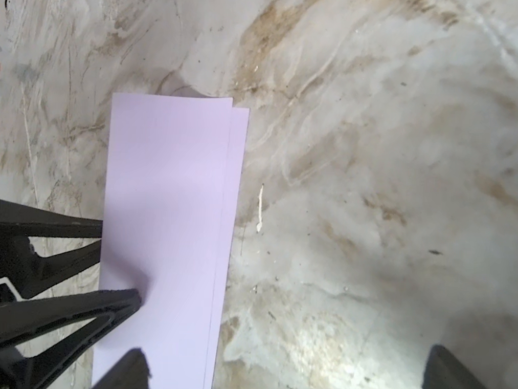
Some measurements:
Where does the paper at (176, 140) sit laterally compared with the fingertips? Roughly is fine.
Best guess: 6 centimeters to the left.

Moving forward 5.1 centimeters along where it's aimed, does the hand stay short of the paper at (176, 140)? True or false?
True

